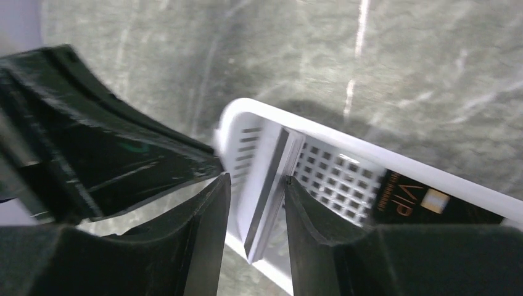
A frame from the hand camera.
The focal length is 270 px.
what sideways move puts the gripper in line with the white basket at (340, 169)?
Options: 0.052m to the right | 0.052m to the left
0.052m to the right
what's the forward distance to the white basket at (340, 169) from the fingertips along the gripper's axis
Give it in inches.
0.6in
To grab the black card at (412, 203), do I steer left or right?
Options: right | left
right
